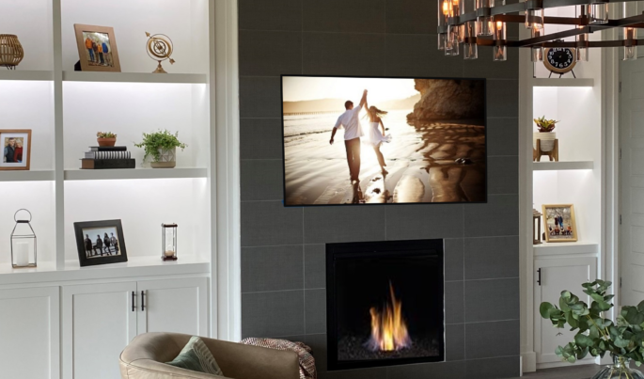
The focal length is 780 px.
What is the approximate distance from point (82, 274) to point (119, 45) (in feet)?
4.56

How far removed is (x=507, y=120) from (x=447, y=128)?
0.41m

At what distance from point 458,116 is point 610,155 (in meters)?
1.16

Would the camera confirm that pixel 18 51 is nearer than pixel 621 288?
Yes

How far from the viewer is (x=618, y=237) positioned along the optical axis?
5263 millimetres

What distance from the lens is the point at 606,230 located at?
17.1 ft

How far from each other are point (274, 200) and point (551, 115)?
87.5 inches

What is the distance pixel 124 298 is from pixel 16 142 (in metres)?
1.06

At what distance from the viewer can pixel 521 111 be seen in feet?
16.5

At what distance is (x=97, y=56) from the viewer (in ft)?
14.7

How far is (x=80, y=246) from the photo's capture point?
4.44m

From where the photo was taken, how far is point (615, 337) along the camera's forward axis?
2.80 m

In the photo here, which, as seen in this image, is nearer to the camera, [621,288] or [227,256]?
[227,256]

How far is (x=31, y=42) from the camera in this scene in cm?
453

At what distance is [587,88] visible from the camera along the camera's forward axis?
5275 millimetres

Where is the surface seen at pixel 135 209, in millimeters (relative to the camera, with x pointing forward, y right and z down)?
(4761, -1132, 120)

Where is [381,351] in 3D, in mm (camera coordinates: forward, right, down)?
(4800, 363, 989)

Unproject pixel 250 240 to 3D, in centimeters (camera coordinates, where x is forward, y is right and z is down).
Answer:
(453, -41, 29)

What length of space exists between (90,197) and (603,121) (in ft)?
10.9

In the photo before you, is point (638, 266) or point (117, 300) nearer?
point (117, 300)

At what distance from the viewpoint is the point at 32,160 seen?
14.9 feet
